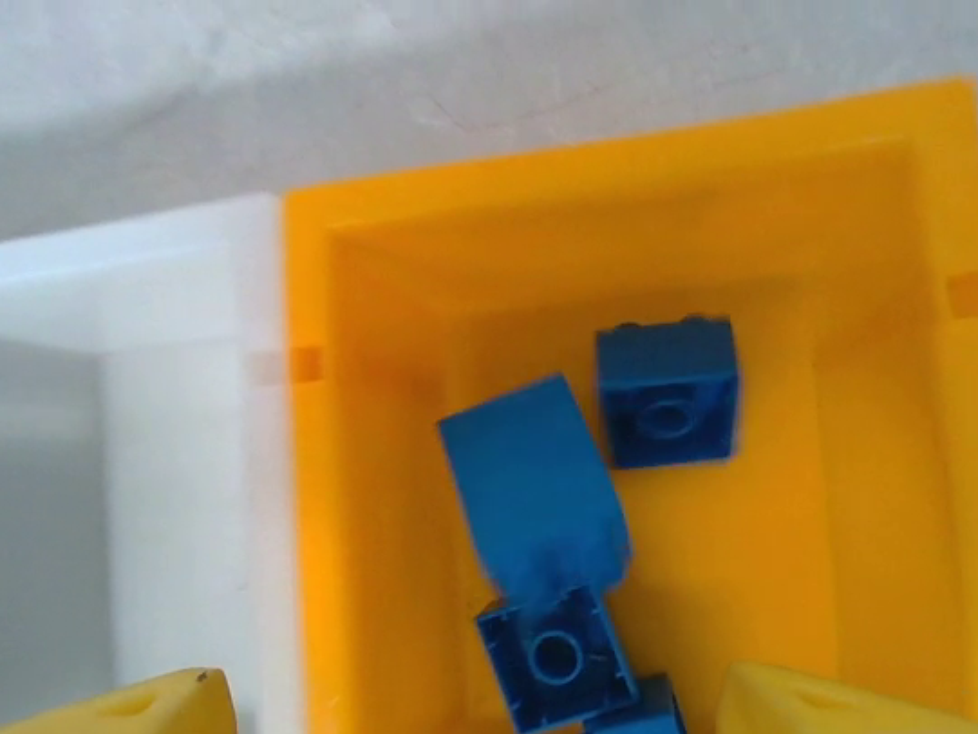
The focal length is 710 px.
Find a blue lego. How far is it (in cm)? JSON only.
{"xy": [669, 378], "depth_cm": 15.9}
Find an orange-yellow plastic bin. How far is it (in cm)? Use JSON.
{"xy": [854, 552], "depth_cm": 16.2}
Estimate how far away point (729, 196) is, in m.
0.130
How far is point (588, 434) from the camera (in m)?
0.160
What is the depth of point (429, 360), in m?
0.187
